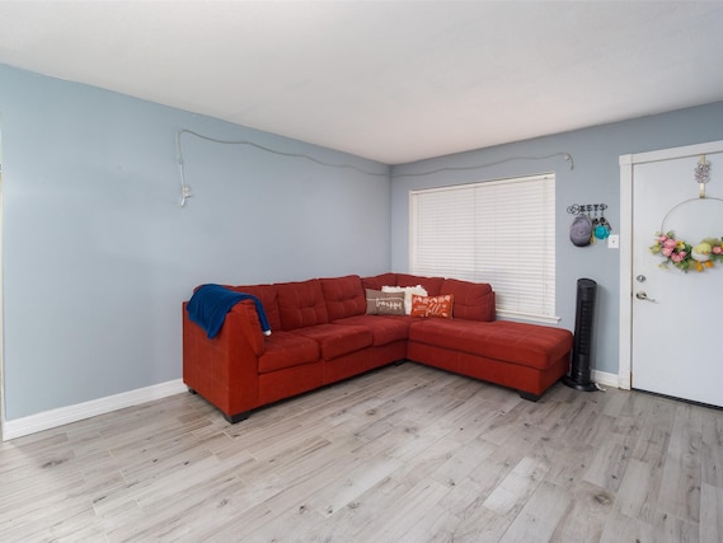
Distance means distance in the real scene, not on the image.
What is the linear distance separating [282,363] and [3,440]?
191cm

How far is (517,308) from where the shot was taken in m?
4.18

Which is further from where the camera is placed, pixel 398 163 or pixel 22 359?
pixel 398 163

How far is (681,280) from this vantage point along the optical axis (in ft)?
10.4

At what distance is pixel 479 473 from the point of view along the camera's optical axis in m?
2.13

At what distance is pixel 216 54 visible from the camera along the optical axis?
2.25 m

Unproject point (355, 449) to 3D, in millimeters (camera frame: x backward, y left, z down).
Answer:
(-2367, 43, 1153)

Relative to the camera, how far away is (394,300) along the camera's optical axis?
4389 millimetres

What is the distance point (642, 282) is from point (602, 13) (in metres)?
2.43

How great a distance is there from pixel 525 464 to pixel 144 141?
3654 mm

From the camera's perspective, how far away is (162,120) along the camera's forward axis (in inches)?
121

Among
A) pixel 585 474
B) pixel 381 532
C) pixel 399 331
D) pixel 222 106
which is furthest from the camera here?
pixel 399 331

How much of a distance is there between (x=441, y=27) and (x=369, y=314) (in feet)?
9.96

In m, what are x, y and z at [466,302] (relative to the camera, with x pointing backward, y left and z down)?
(-4.18, -1.19, 0.35)

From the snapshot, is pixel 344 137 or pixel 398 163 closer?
pixel 344 137

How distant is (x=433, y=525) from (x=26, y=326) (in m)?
2.90

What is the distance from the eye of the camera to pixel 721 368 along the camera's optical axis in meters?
3.02

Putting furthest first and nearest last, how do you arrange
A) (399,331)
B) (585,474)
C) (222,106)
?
1. (399,331)
2. (222,106)
3. (585,474)

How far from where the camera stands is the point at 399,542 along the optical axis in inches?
63.9

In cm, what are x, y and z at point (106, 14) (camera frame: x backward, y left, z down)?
(-187, 133, -133)

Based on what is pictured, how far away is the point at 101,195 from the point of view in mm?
2777

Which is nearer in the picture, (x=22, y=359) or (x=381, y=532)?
(x=381, y=532)

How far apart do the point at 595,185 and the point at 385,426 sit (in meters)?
3.00
